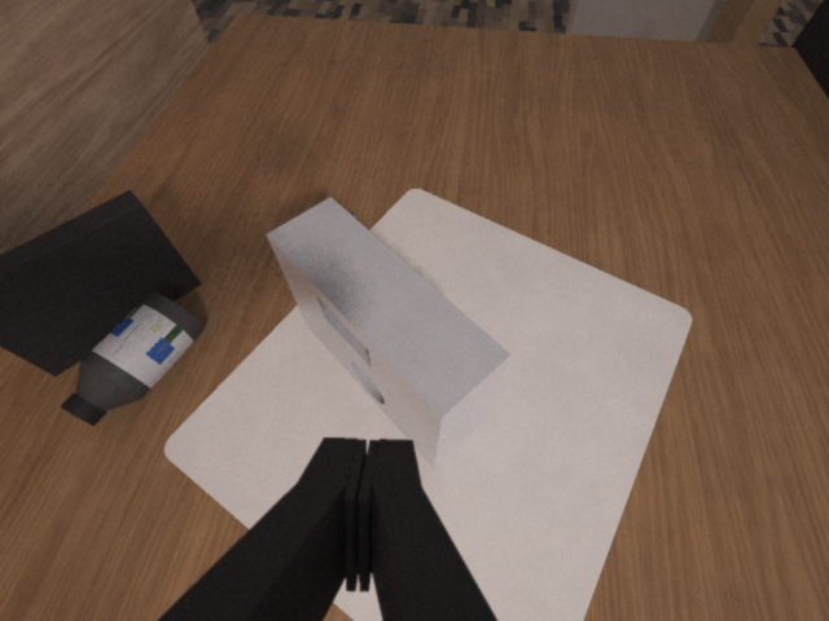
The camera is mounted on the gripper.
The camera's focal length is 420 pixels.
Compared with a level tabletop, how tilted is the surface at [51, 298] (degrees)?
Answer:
90
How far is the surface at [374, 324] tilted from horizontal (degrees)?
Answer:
0
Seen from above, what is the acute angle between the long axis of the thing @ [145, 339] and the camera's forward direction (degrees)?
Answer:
28
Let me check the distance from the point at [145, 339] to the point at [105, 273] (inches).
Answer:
2.9
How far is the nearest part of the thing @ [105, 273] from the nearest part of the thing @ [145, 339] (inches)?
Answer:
0.5
